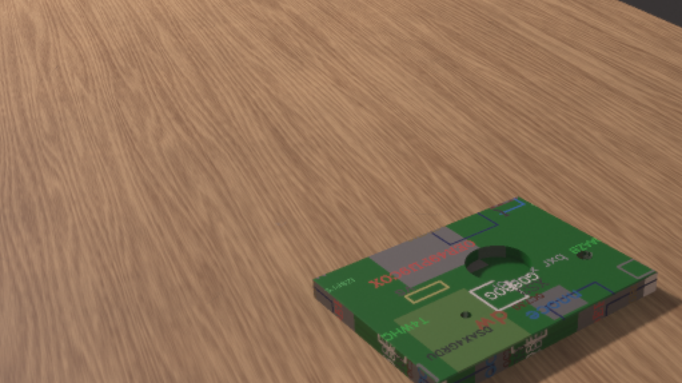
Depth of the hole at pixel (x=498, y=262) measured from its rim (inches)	0.2 inches
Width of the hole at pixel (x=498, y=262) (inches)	1.1 inches
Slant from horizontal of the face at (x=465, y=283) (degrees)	0°
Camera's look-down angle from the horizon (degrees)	28°
